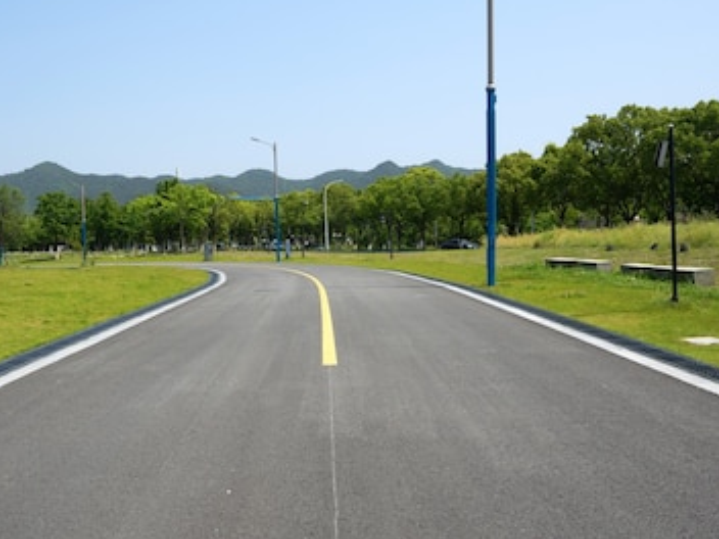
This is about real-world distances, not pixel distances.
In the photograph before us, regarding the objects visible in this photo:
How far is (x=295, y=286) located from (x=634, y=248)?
1887 centimetres

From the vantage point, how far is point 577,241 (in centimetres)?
4101

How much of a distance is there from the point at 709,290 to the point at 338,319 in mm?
8577

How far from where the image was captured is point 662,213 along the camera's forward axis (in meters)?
73.8

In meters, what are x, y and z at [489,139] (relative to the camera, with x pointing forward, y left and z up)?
(21.08, -3.66, 3.67)

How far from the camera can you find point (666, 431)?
17.2 ft

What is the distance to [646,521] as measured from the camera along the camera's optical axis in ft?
11.6

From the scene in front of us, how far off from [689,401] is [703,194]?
66319mm

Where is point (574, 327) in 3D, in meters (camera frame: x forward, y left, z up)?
(11.25, -3.28, -0.90)

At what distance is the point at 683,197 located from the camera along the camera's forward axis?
220 ft

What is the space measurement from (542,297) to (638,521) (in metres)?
13.1

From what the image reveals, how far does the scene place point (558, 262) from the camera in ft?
86.2

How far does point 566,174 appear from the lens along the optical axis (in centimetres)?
7614

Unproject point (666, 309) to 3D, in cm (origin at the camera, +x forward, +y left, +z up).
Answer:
(1326, -547, -73)

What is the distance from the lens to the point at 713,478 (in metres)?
4.21

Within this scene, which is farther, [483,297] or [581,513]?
[483,297]

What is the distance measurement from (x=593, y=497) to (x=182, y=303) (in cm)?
1424

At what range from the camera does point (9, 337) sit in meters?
10.7

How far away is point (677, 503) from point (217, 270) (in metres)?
33.2
